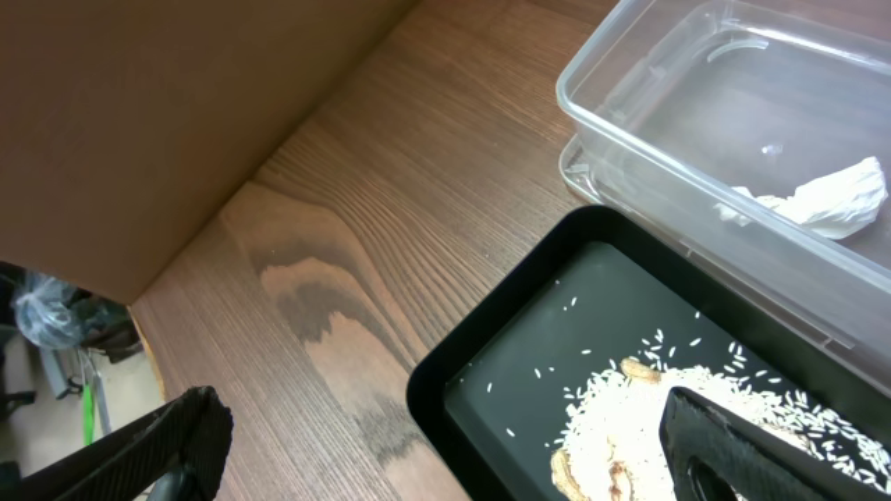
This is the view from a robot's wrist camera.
(1) Am I, at my fingertips, closer than 20 inches to the white tissue near (833, 206)?
Solution: Yes
(2) For the black tray near (602, 263), what's the left/right correction for the gripper? [inches]
Solution: Right 4.3 inches
(3) How much approach distance remains between the fingertips and the black tray near (602, 263)? [inches]
Solution: Approximately 8.3 inches
